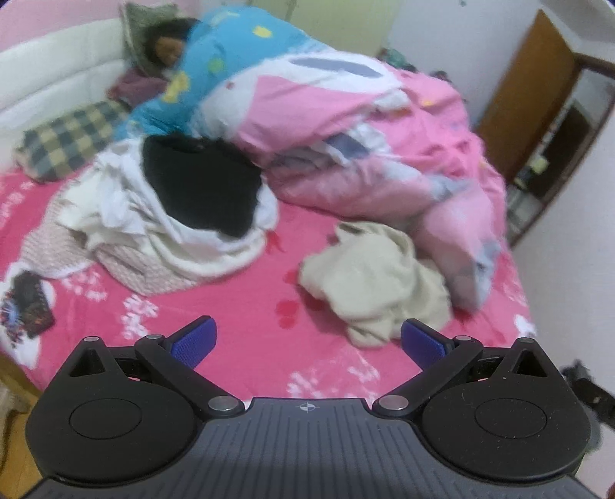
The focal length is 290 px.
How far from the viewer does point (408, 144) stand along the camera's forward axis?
0.798 meters

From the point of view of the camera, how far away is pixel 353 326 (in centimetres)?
57.0

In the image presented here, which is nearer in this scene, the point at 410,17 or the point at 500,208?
the point at 500,208

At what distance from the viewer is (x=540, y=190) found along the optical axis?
2.629 m

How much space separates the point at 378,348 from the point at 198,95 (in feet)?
2.544

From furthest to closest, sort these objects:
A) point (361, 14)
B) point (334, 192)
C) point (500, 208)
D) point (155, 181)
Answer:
1. point (361, 14)
2. point (500, 208)
3. point (334, 192)
4. point (155, 181)

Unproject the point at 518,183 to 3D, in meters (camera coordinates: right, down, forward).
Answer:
(2.557, -0.853, 2.787)

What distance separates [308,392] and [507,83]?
258.4 cm

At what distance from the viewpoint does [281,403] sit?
2.44 inches

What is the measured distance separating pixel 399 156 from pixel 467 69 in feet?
6.694

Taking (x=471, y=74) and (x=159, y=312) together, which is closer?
(x=159, y=312)

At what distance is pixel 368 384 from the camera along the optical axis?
1.706 feet

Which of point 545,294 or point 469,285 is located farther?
point 545,294

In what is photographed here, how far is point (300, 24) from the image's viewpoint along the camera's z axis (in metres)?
1.582

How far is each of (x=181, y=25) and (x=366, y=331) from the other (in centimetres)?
115.8

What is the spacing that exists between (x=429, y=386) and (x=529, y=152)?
336.3 cm

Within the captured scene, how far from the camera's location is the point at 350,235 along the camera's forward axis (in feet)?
2.215

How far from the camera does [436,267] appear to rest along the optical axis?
68.1 centimetres

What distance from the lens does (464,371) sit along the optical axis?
0.074 metres

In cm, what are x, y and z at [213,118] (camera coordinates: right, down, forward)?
(-23.4, -32.4, 60.9)

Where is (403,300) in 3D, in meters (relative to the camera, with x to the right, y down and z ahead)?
(0.196, 0.100, 0.579)

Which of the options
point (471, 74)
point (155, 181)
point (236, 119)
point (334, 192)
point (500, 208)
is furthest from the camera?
point (471, 74)

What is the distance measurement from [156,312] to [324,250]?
0.423 meters
